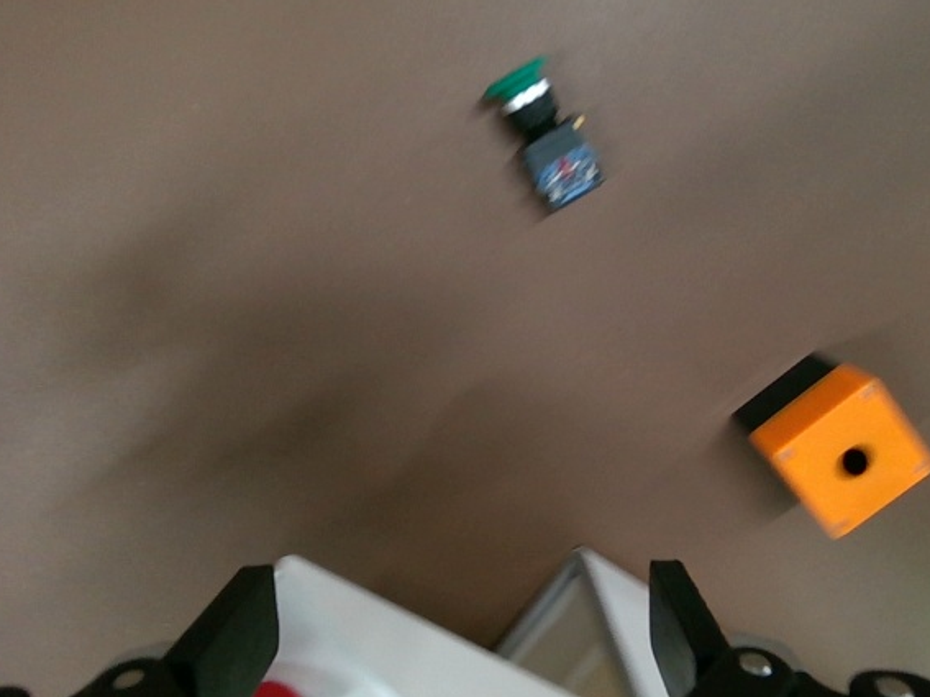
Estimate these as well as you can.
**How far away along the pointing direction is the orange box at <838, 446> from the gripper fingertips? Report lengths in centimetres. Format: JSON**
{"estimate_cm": 20.8}

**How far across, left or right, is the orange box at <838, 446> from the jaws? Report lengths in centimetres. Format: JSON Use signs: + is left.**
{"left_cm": -21.1}

